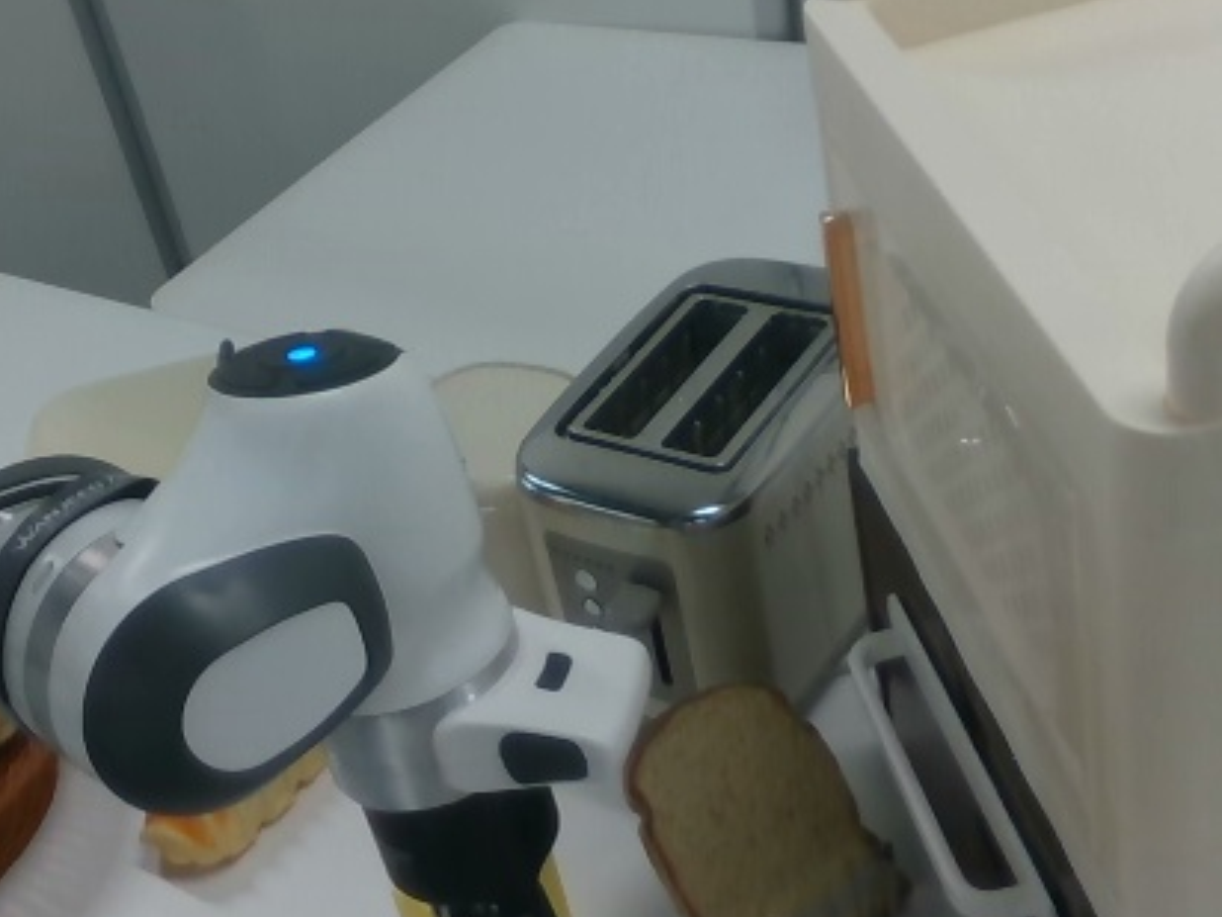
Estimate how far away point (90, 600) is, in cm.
59.5
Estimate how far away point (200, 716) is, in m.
0.581
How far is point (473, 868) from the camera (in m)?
0.695
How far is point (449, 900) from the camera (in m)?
0.703
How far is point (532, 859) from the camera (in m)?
0.705
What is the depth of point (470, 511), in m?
0.656
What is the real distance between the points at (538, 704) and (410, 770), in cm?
5.4
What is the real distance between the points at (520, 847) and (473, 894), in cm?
2.6
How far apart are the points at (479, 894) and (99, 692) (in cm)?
20.1
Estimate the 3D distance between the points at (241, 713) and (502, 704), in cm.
11.4
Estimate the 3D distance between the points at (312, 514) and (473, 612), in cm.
8.5
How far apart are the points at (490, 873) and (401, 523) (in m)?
0.161
